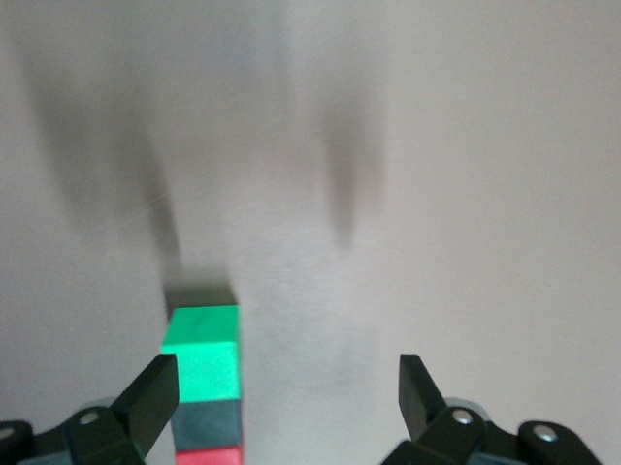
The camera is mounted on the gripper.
1. Quick one: depth of the black cube, in centimeters? Leave out the unit.
17.4
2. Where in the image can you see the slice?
Not in the image.
